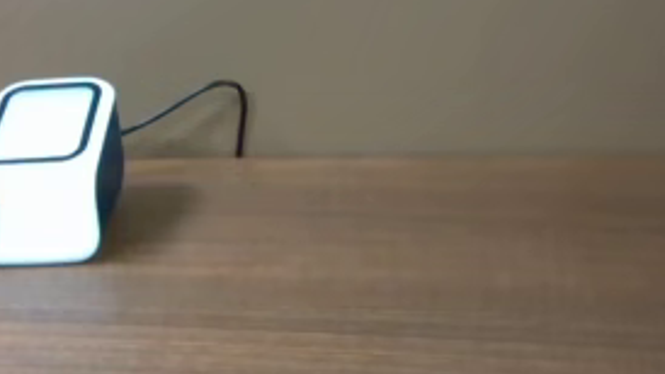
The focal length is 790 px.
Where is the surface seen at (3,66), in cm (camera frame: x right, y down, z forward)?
(-26.6, -9.7, 62.1)

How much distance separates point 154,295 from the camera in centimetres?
46.0

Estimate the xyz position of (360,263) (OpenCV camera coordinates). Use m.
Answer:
(0.016, 0.047, 0.481)

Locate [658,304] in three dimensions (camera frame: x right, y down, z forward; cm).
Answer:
(17.4, 6.3, 43.1)

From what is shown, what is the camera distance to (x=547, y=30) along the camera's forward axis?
1.885ft

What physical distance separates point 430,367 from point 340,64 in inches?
10.98

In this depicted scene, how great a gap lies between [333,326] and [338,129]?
0.759ft

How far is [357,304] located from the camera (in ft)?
1.448

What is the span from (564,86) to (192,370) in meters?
0.353

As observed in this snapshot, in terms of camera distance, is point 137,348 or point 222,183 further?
point 222,183

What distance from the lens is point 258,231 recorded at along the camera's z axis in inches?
20.53

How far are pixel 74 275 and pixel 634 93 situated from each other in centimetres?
41.6

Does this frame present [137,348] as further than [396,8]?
No

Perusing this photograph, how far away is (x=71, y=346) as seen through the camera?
1.368ft

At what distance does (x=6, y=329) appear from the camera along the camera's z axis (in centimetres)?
43.3

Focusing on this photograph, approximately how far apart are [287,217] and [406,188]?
9.1 cm

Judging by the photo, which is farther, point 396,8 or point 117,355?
point 396,8

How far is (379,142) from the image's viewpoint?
62.3 cm

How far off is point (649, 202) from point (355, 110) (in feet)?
0.720

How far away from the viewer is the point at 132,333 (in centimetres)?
42.6

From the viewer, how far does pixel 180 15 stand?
1.940 ft
